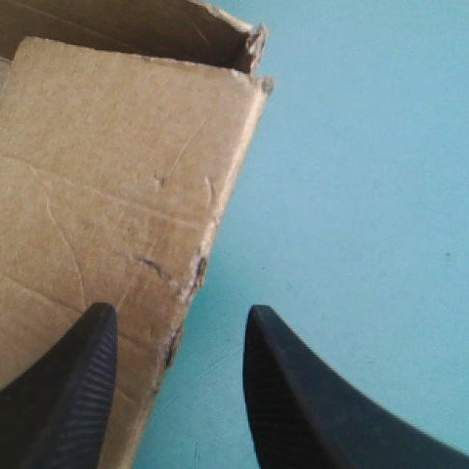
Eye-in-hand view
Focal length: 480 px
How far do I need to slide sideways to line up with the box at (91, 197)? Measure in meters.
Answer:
0.027 meters left or so.
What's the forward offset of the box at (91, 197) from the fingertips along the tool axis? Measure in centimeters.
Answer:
Roughly 3.5 centimeters.
